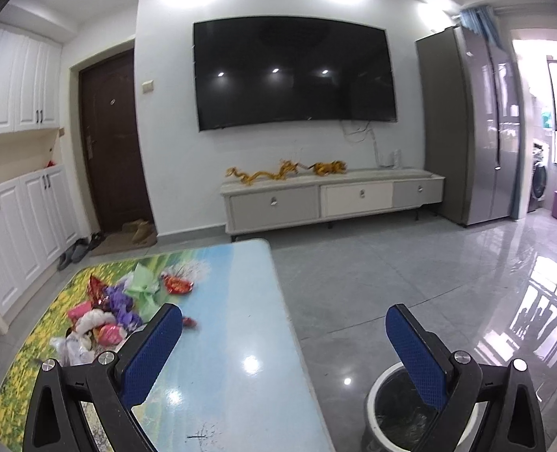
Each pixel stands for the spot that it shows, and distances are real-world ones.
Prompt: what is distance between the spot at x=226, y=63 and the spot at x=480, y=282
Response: 2.11 m

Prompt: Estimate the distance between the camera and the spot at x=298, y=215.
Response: 1.64 m

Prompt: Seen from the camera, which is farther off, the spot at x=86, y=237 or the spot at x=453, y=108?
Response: the spot at x=86, y=237

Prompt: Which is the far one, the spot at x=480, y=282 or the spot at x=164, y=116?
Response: the spot at x=164, y=116

